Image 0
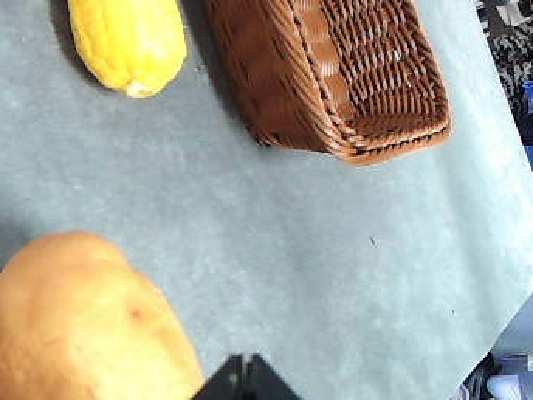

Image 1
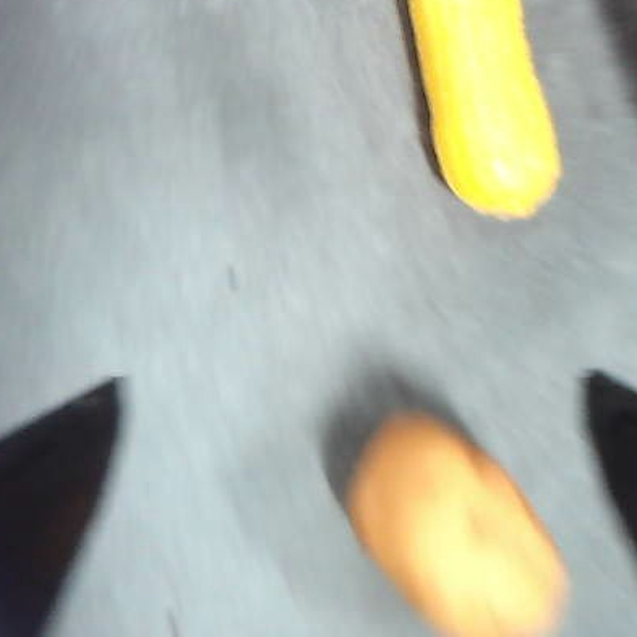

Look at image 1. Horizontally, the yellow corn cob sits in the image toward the right.
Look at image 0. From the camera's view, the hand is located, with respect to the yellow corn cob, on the right.
